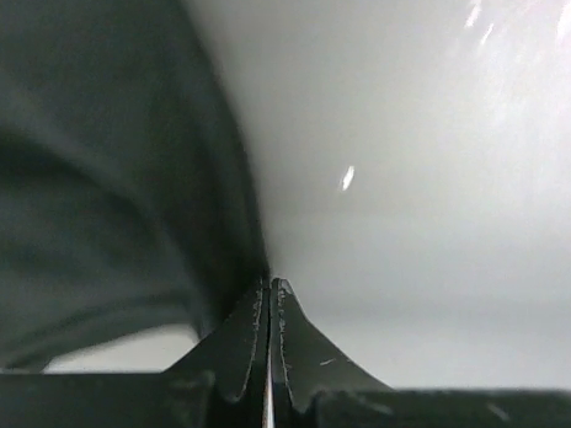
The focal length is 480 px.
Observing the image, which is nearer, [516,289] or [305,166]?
[305,166]

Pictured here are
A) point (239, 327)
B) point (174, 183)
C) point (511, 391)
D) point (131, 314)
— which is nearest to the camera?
point (511, 391)

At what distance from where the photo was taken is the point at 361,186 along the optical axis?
0.123 metres

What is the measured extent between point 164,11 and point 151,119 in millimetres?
26

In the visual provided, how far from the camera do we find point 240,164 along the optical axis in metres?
0.122

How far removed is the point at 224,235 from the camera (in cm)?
13.8

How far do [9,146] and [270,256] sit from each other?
0.252 feet

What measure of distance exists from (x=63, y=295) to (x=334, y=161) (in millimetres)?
87

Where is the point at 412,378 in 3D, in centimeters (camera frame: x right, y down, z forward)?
(5.1, 6.5, 19.0)

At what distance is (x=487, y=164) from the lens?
0.114 metres

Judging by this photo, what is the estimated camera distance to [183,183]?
0.125 m

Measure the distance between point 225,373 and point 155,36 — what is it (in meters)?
0.069

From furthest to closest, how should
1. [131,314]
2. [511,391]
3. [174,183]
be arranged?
[131,314], [174,183], [511,391]

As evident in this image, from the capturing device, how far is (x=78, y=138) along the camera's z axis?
115mm

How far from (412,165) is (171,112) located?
0.059 meters

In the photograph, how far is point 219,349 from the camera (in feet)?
0.294

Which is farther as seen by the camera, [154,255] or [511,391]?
[154,255]

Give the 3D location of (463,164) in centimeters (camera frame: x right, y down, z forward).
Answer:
(4.2, -1.2, 11.5)

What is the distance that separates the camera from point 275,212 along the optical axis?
0.134m

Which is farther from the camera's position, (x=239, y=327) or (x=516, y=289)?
(x=516, y=289)

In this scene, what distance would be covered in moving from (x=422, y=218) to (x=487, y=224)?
0.055 ft

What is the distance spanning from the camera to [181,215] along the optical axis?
13.1cm

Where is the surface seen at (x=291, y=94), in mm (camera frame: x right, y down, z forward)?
(1, -26, 107)
